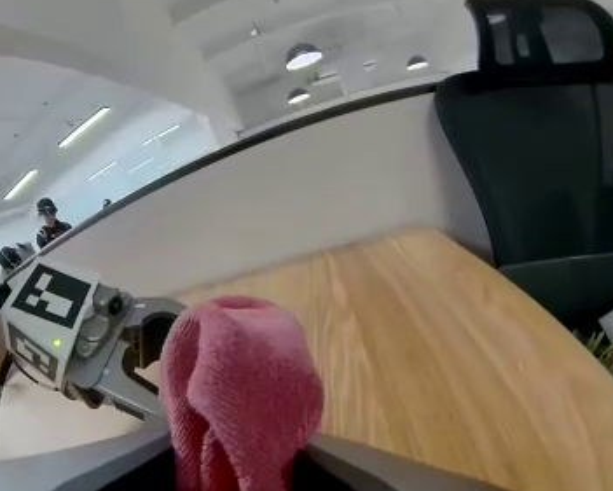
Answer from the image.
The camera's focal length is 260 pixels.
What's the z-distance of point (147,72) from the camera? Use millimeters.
In camera coordinates, point (147,72) has a depth of 2278 mm.
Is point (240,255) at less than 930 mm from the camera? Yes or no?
Yes.
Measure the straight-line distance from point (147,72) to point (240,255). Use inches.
Point (147,72) and point (240,255) are 115 in apart.
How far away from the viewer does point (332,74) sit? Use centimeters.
Measured from the camera, point (332,74) is 622 cm away.
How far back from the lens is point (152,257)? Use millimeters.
From the viewpoint of this photo, point (152,257) is 546 mm away.
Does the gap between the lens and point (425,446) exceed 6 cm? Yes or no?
Yes.
